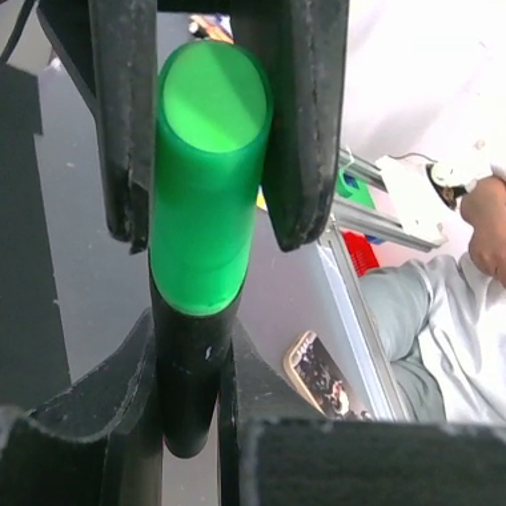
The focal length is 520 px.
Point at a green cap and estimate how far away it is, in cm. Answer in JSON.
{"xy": [213, 123], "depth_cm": 6.1}
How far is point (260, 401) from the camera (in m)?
0.083
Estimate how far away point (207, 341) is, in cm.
9.1
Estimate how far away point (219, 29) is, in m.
0.727
